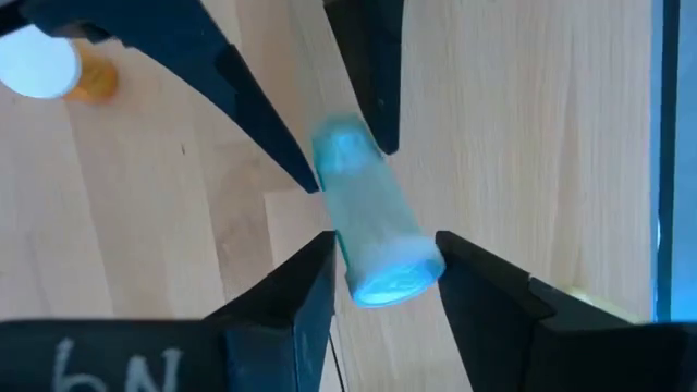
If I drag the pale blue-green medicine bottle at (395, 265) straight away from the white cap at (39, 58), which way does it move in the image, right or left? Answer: right
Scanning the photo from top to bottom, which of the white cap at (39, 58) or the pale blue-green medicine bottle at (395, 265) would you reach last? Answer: the pale blue-green medicine bottle
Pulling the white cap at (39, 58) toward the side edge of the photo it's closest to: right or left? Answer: left
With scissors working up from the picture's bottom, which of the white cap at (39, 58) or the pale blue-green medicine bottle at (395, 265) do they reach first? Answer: the pale blue-green medicine bottle
